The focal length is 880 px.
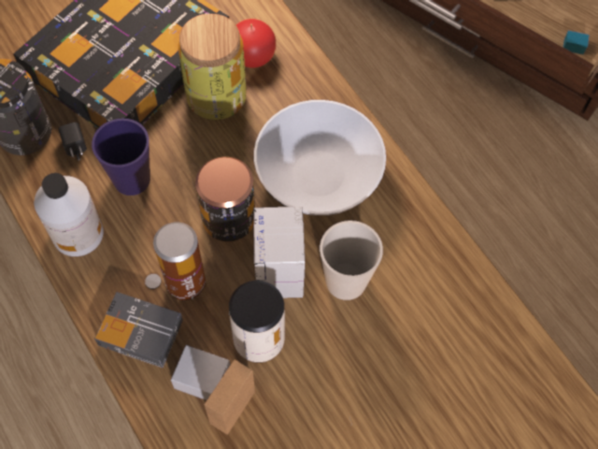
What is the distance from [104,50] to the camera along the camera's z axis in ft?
4.211

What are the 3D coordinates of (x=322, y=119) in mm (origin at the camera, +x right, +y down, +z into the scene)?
(34, -151, 1265)

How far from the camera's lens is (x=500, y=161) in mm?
2058

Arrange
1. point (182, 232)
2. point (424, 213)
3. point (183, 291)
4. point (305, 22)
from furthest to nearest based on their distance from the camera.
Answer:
point (305, 22) → point (424, 213) → point (183, 291) → point (182, 232)

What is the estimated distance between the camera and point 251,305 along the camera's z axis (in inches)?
40.88

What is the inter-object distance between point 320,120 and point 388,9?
1079 millimetres

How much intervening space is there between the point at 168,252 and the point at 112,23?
1.415ft

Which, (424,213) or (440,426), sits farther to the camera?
(424,213)

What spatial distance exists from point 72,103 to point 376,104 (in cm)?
99.8

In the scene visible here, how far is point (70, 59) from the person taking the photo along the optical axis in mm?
1276

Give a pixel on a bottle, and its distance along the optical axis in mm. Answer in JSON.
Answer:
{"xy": [68, 214], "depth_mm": 1105}

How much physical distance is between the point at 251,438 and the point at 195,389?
9.2cm

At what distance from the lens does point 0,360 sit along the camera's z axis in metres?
1.827

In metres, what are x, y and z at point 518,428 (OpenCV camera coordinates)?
(0.273, 0.255, 1.102)

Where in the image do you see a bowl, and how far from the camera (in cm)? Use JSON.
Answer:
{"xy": [320, 157], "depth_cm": 126.6}

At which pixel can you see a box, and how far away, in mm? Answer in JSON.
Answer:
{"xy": [139, 329], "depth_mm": 1121}

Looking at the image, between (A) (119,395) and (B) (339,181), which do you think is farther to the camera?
(B) (339,181)

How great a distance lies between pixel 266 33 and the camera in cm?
129.2

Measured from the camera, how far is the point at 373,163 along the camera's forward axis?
1.234 meters

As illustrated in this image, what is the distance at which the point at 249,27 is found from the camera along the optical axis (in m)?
1.289
